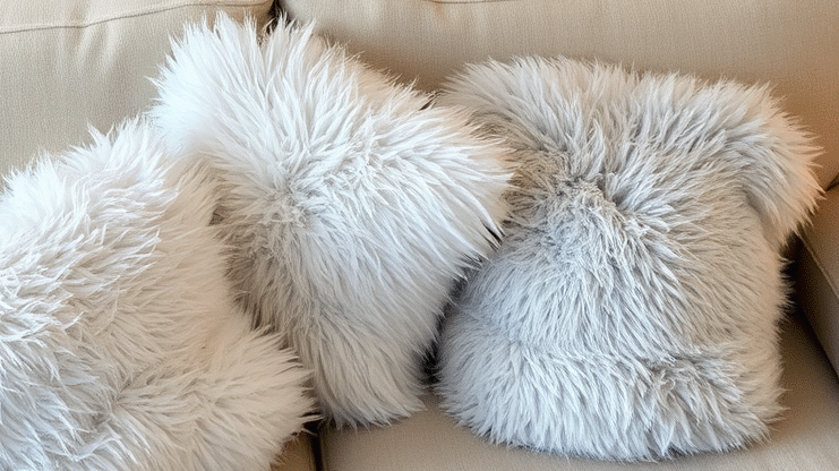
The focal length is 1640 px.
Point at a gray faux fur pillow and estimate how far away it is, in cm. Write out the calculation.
Position in the image: (627, 263)
Endpoints: (593, 454), (661, 74)
Apparent size = sqrt((661 - 593)**2 + (454 - 74)**2) = 386 px
Physical size ~ 48.4 cm
Depth = focal length * physical size / apparent size = 1640 * 48.4 / 386 = 205.6 cm
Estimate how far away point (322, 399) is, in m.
2.08
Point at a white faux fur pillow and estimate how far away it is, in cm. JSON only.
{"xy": [27, 391], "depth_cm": 187.9}
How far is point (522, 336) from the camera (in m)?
2.05
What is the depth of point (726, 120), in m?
2.10
